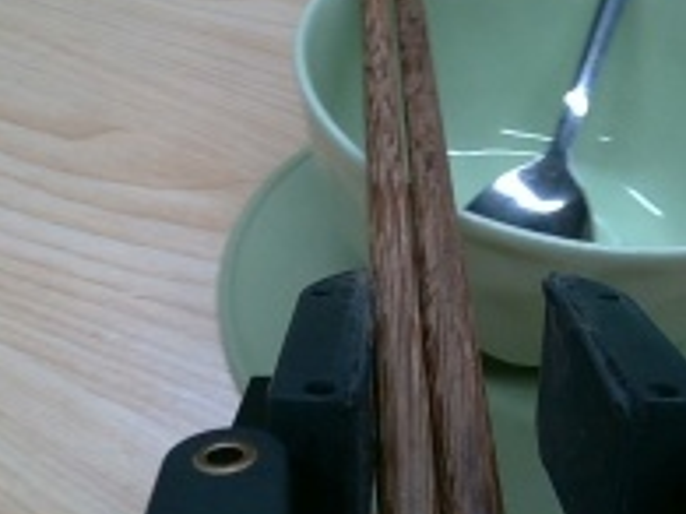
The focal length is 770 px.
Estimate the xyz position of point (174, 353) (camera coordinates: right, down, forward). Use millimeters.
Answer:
(-42, 25, 194)

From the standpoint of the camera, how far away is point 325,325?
3.49 inches

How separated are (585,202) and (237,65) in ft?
0.502

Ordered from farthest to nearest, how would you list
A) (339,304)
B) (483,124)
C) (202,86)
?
(202,86) > (483,124) > (339,304)

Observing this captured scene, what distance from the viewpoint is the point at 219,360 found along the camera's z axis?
19.2cm

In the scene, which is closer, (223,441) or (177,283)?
(223,441)

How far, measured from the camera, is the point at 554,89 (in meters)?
0.219

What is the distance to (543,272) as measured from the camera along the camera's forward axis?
0.412 ft

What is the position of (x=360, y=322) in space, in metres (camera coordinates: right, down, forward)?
(0.002, 0.008, 0.090)

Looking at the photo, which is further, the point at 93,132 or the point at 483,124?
the point at 93,132

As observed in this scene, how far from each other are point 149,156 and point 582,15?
13.7 centimetres

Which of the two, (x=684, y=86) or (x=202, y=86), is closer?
(x=684, y=86)

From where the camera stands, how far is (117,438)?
17.7cm

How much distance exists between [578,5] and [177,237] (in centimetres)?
12.8

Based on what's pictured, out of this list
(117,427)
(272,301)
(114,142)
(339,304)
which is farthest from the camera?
(114,142)

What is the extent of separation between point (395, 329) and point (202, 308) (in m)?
0.118

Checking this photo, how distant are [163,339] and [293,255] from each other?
4.1 cm

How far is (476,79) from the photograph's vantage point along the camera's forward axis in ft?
0.709

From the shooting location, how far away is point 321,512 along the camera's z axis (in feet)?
0.246

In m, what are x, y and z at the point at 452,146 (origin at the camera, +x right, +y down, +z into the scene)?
(0.032, -0.031, 0.220)

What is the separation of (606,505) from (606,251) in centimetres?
5.4

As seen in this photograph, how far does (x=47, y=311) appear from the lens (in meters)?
0.204

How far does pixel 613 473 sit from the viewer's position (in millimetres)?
72
